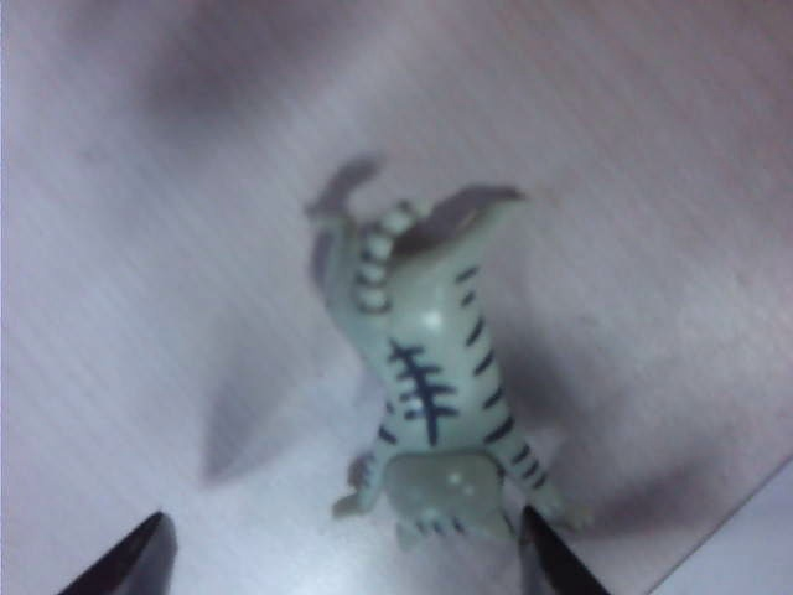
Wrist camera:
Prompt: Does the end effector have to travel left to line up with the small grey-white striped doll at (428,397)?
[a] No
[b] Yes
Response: [a]

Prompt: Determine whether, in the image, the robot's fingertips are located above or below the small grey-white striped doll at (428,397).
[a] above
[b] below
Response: [b]

